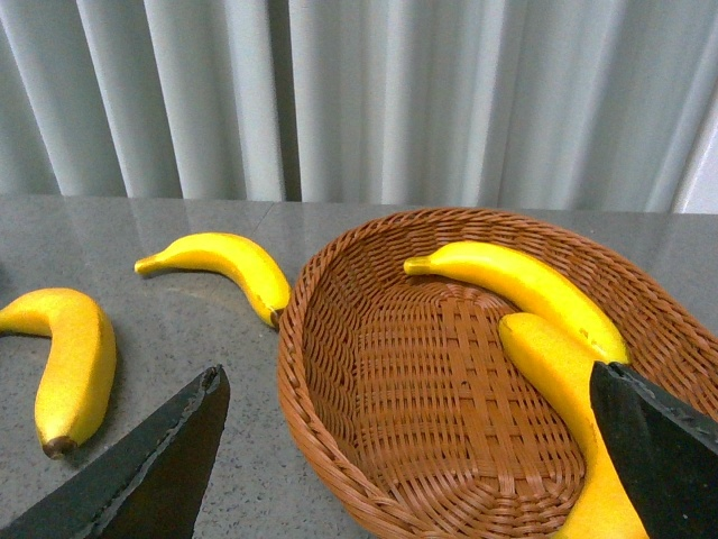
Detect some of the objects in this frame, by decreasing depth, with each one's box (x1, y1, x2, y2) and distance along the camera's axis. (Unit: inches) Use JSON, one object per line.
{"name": "yellow banana", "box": [135, 232, 291, 328], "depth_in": 14.6}
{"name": "yellow banana", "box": [404, 241, 629, 364], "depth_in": 14.0}
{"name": "brown wicker basket", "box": [278, 209, 718, 539], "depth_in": 11.8}
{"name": "yellow banana", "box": [0, 289, 117, 459], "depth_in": 10.4}

